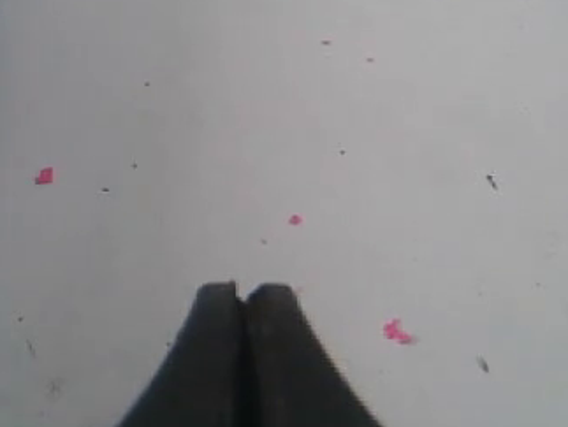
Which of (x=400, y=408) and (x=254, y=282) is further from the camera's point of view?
(x=254, y=282)

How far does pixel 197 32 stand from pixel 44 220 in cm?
12.3

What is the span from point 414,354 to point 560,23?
0.186 metres

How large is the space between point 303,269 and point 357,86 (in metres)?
0.097

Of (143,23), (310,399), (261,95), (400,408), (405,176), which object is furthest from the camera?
(143,23)

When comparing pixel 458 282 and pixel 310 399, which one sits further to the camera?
pixel 458 282

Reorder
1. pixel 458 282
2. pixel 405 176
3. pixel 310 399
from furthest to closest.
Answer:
pixel 405 176, pixel 458 282, pixel 310 399

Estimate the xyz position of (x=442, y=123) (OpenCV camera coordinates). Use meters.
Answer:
(0.063, -0.036, 0.346)

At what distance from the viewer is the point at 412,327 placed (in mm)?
285

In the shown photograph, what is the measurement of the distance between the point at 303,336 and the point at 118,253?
0.705 feet

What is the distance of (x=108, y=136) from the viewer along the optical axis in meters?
0.347

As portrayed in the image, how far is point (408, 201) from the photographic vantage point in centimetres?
32.0

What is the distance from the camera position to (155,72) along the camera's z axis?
1.220ft

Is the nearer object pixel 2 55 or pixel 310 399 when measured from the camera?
pixel 310 399

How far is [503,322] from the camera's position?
28.6 centimetres

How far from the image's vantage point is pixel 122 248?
0.308m

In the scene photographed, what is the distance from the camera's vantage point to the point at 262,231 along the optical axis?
31.2cm

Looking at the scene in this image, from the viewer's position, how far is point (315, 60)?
375mm

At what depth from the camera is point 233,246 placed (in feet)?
1.009

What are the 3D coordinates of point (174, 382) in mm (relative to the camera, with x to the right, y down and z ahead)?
(-11, 17, 91)

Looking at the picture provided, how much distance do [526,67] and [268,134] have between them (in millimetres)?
114

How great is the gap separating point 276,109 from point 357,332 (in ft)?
0.360

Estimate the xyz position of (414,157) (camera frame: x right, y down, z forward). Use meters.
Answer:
(0.050, -0.022, 0.334)
